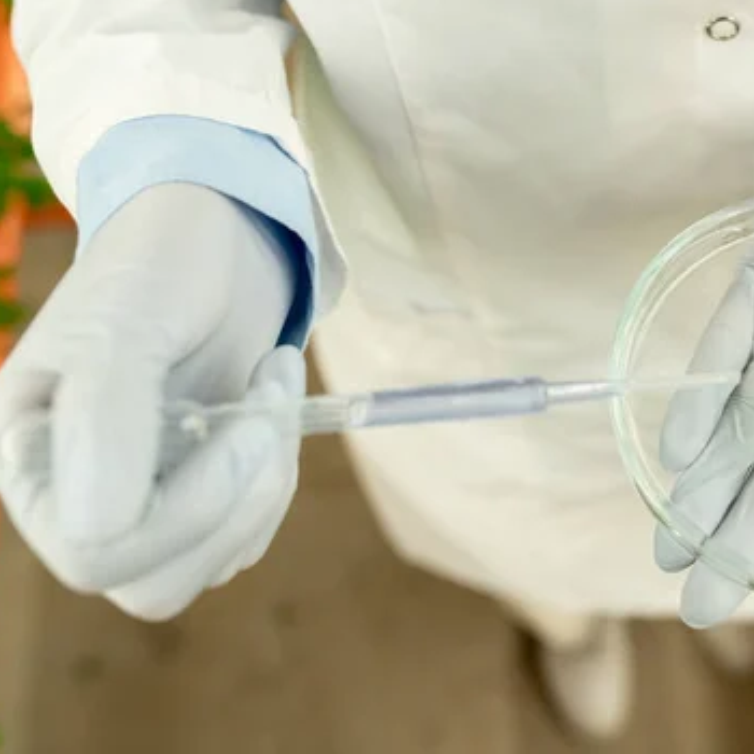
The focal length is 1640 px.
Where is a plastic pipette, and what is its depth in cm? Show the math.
Position in the image: (371, 412)
Edges: (9, 444), (733, 373)
Size in pixels = √((733 − 9)² + (444 − 373)²) = 727 px
Physical size ≈ 18.8 cm
Depth = focal length × physical size / size in pixels = 1640 × 18.8 / 727 = 42.4 cm
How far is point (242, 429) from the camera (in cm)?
40.5
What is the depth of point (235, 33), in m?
0.472
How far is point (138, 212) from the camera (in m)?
0.439
